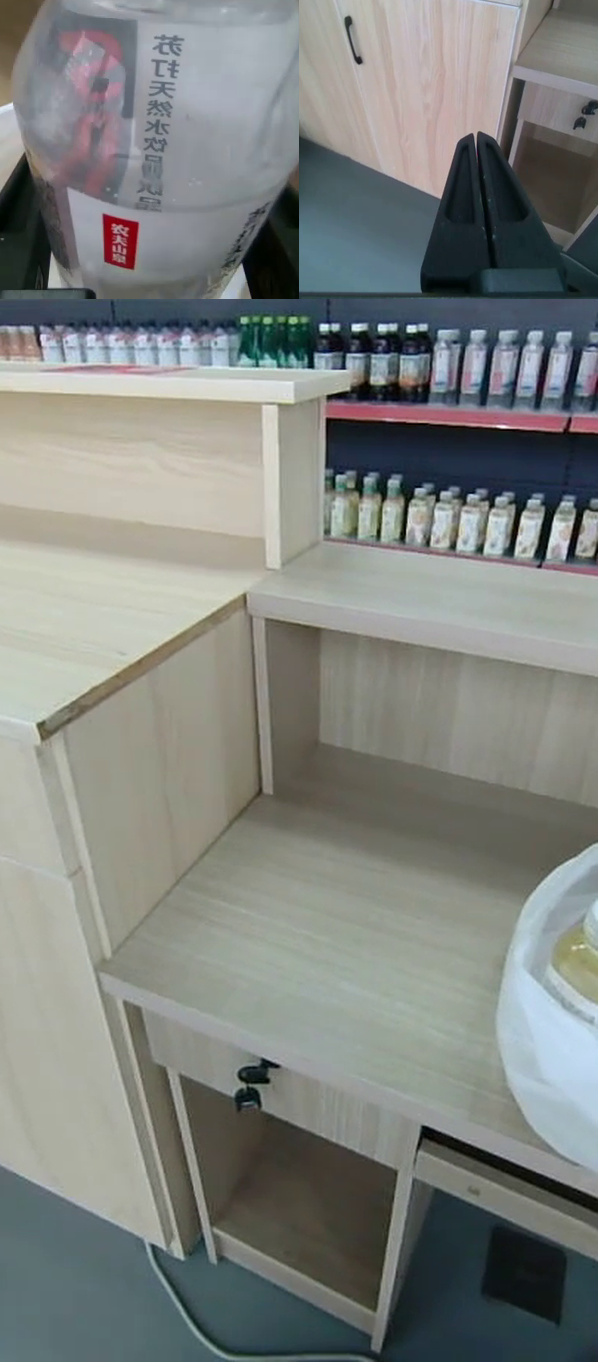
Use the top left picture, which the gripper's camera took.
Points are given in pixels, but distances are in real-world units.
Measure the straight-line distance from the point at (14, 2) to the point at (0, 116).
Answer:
43.5 cm
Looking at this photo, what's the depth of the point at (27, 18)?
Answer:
53.9 cm
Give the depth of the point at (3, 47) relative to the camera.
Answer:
48.0 cm
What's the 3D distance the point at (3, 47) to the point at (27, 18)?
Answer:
9.2 cm
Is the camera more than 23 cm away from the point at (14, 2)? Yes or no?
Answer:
yes
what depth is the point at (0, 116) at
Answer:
23.8 cm
